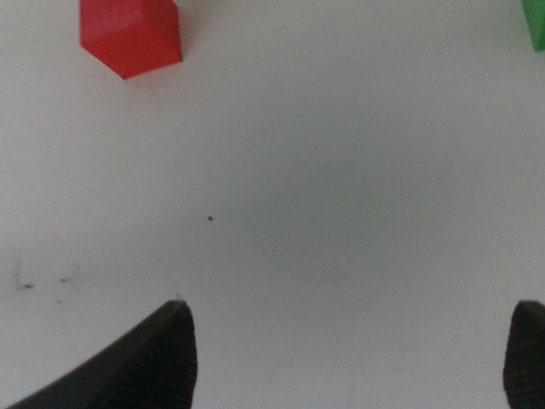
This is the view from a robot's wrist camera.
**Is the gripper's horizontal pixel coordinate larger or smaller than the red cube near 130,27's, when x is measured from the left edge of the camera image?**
larger

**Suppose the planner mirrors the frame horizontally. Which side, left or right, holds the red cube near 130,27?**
right

